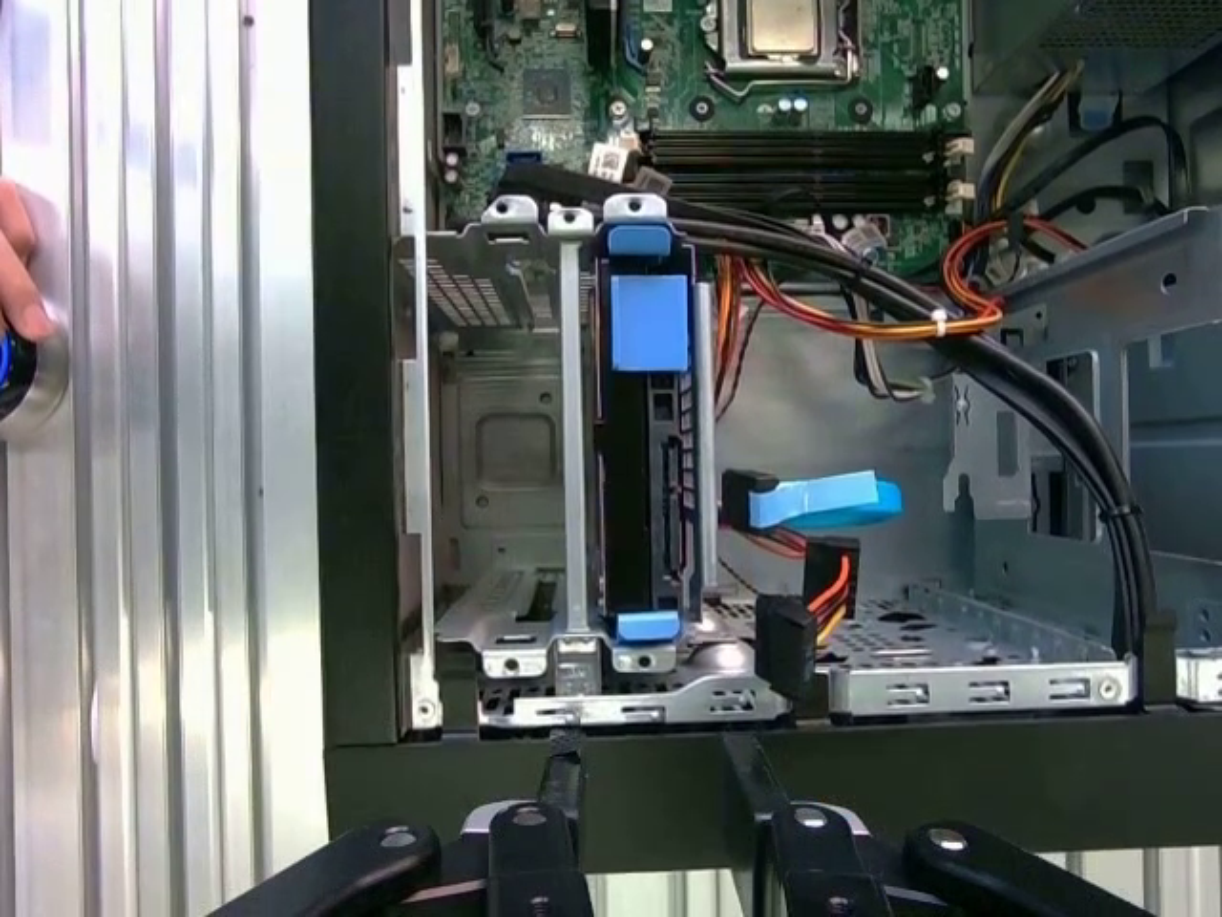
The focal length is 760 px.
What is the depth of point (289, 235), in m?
0.357
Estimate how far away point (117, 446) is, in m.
0.353
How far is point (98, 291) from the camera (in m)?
0.352
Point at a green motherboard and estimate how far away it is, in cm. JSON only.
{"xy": [524, 86], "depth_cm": 34.3}
